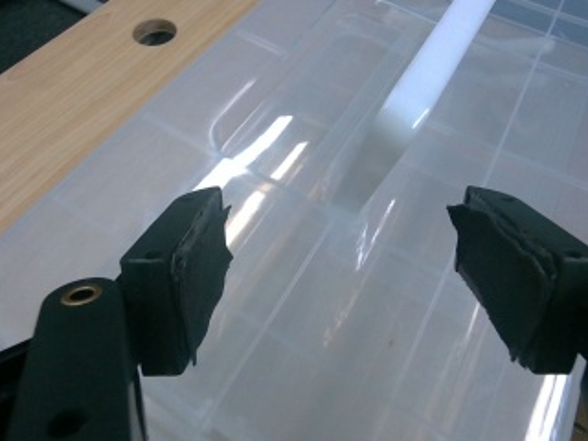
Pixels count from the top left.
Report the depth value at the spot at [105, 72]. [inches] About 16.9 inches.
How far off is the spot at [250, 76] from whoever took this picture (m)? About 0.430 metres.
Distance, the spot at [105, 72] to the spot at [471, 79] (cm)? About 39.4 centimetres.
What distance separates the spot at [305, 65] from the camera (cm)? About 44.1 centimetres.
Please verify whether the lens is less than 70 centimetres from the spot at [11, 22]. Nope.
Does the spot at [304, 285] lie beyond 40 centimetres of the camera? Nope.
